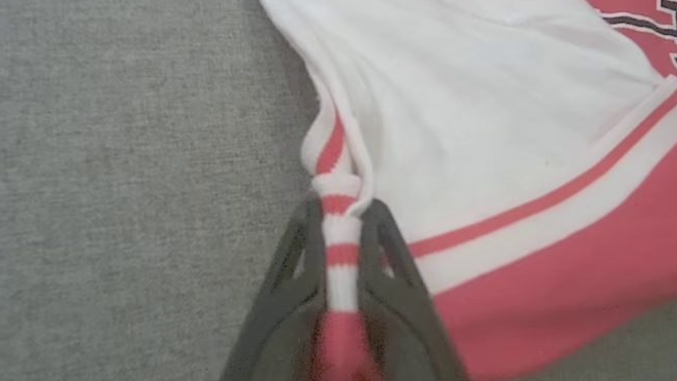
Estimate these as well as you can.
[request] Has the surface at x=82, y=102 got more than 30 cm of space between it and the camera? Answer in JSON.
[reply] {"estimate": false}
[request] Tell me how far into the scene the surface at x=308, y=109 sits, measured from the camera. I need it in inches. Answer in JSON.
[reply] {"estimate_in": 5.9}
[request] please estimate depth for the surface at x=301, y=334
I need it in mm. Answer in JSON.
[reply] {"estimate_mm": 73}
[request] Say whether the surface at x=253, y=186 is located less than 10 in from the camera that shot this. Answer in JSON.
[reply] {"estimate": true}
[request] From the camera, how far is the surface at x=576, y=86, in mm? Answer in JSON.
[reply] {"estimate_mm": 161}
